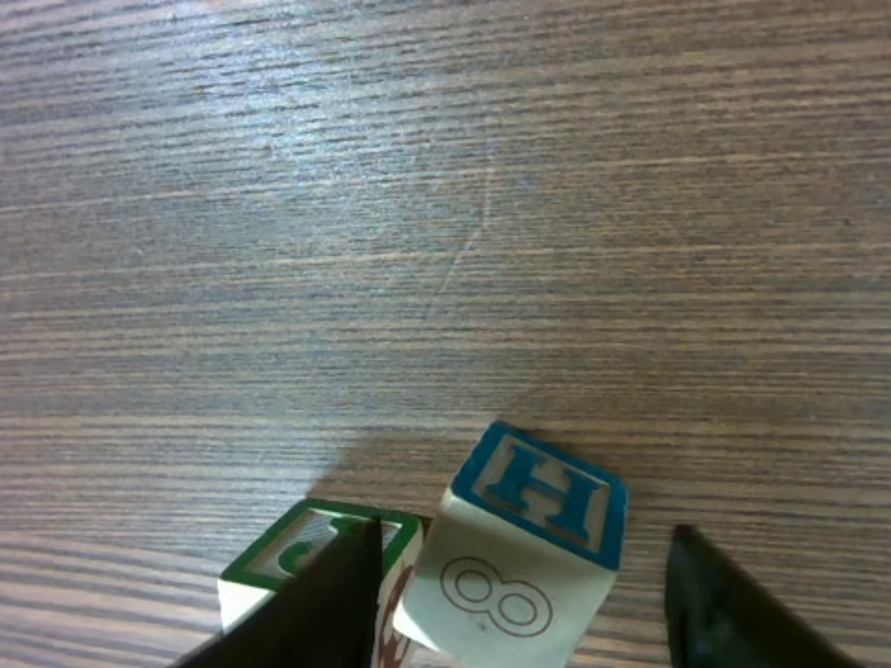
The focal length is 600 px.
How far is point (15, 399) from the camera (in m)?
0.15
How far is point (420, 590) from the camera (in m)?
0.10
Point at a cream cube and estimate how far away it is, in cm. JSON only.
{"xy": [518, 563], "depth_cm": 9.7}
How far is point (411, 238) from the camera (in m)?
0.12
